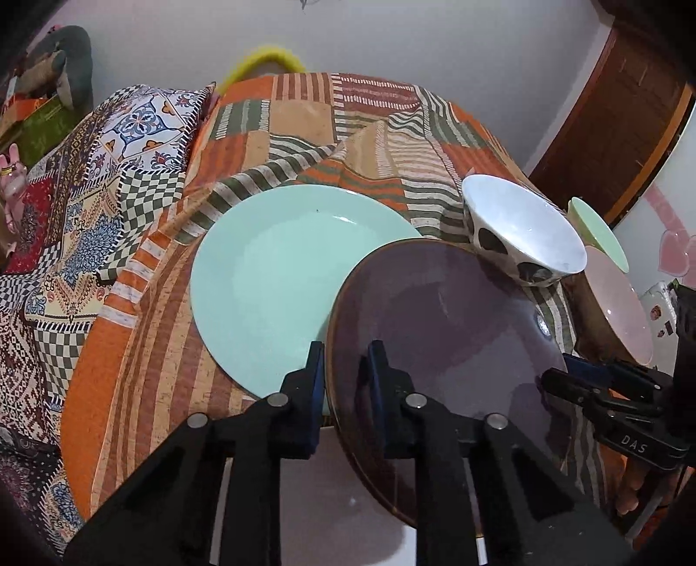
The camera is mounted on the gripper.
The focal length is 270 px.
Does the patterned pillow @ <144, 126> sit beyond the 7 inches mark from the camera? Yes
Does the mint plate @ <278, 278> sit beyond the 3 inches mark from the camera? Yes
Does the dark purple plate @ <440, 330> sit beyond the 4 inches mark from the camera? Yes
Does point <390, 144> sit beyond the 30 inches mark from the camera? No
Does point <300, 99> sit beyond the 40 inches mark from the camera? No
